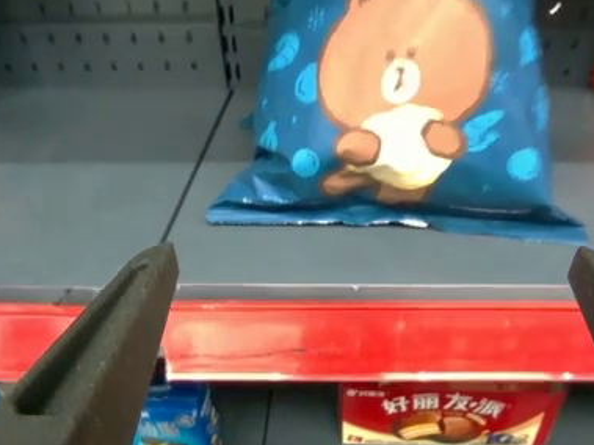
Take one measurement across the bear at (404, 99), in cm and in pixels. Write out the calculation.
Actual span ≈ 8.6 cm
Endpoints: (320, 99), (483, 99)
Span in the image = 483 − 320 = 163 px
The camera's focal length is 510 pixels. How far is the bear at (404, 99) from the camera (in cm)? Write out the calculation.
Depth = focal length × actual span ÷ span in the image = 510 × 8.6 ÷ 163 = 26.9 cm
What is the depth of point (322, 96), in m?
0.279
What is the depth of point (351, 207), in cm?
30.2
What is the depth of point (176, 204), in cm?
31.8
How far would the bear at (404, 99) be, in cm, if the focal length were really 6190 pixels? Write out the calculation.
Depth = focal length × actual span ÷ span in the image = 6190 × 8.6 ÷ 163 = 326.6 cm
